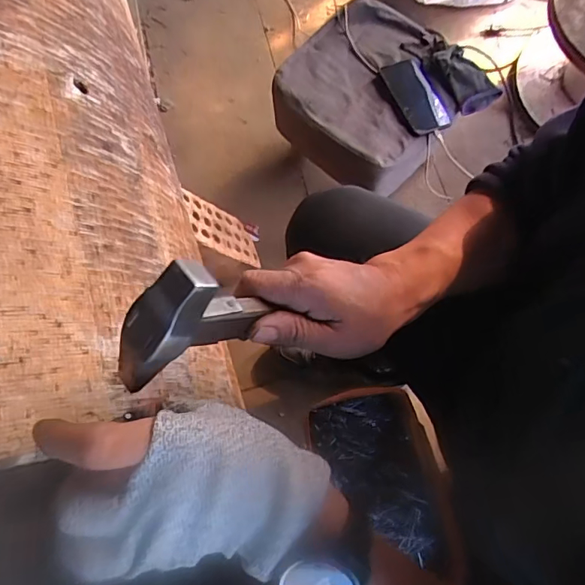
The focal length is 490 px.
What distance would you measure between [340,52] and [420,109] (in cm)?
19.3

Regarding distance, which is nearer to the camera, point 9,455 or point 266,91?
point 9,455

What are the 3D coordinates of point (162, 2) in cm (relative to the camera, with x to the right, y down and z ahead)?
(-32.2, -72.0, 123.7)

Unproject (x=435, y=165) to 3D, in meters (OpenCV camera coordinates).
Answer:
(0.312, -0.276, 1.060)

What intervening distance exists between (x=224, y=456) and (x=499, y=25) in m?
1.312

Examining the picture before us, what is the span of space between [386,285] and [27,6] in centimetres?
40.7

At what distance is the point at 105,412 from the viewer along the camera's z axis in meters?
0.326

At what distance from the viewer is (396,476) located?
0.483 m

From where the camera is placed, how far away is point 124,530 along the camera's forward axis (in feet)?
0.810

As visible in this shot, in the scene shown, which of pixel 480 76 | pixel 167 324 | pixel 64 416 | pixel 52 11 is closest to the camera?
pixel 167 324

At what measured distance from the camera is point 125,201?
1.441 feet

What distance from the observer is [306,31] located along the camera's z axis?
4.059ft

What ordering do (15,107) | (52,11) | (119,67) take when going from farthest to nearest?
(119,67), (52,11), (15,107)

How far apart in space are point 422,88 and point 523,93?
40.0 cm

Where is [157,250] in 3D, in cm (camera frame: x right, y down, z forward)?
(-12.2, -3.8, 45.0)

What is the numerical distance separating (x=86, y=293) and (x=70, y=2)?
13.49 inches

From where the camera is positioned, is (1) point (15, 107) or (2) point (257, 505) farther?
(1) point (15, 107)

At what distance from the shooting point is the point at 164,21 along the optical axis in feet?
3.997

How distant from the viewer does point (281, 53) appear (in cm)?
121.3

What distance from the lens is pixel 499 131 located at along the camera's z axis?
108.3cm

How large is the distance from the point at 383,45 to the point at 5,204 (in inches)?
30.75

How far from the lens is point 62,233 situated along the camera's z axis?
369mm

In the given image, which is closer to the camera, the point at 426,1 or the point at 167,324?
the point at 167,324
